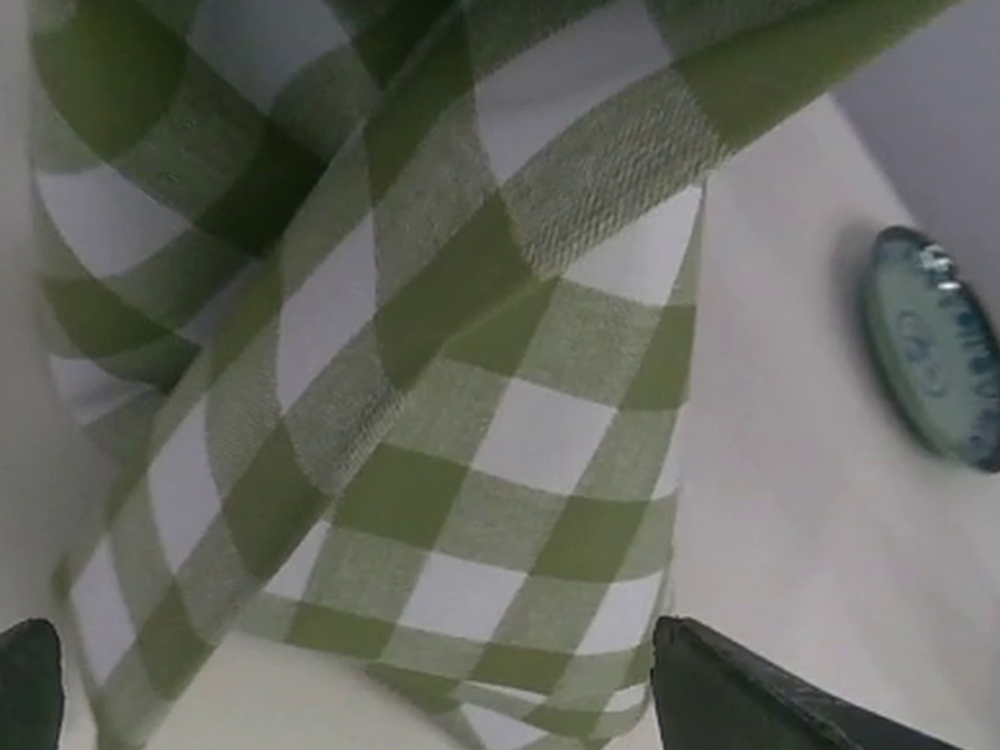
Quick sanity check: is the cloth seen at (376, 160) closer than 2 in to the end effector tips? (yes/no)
No
